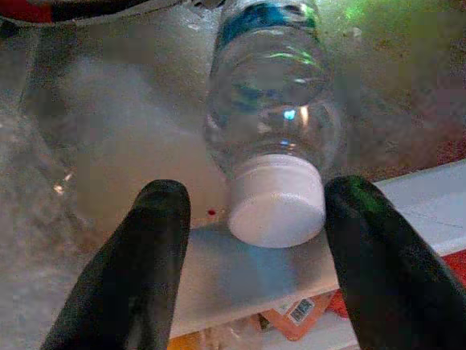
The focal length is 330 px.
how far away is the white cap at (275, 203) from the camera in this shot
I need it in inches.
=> around 3.4 inches
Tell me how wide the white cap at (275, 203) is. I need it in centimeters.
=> around 2.6 centimeters
